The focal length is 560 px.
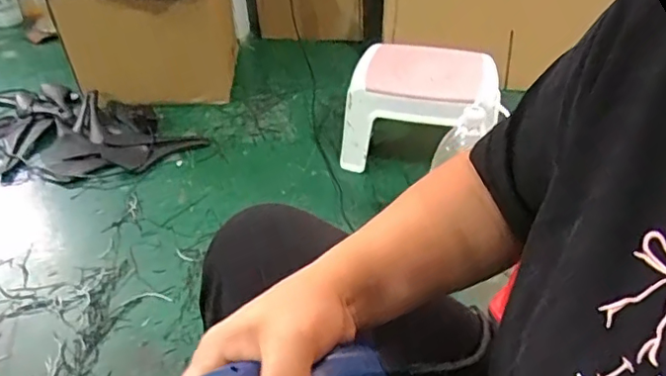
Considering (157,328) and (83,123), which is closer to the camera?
(157,328)

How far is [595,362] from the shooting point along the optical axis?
0.245 meters

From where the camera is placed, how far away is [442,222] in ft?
1.267

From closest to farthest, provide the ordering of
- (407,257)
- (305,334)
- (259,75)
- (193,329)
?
1. (305,334)
2. (407,257)
3. (193,329)
4. (259,75)

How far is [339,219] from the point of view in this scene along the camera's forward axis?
3.803 feet

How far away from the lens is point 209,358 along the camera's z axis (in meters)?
0.300

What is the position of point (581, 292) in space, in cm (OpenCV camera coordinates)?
(11.7, 4.9, 26.6)

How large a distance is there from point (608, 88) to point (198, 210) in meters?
0.954

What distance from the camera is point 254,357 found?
0.293 metres

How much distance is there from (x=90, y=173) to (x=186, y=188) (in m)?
0.216

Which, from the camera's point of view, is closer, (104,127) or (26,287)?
(26,287)

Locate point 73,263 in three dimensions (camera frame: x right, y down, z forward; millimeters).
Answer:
(-470, 137, 1023)

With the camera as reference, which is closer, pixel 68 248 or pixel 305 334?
pixel 305 334

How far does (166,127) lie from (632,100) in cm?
118.9

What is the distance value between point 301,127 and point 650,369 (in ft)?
3.729

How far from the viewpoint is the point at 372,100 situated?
1114mm

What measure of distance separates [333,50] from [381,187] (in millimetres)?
546

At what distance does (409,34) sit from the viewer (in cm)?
141.3

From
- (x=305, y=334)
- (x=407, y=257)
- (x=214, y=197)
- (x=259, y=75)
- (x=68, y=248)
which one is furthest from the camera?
(x=259, y=75)

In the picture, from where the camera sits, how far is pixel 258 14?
1607mm

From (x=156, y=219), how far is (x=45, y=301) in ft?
0.811

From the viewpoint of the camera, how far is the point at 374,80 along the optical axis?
3.715ft

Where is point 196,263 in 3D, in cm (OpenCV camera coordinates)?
(-24.9, 13.8, 102.8)
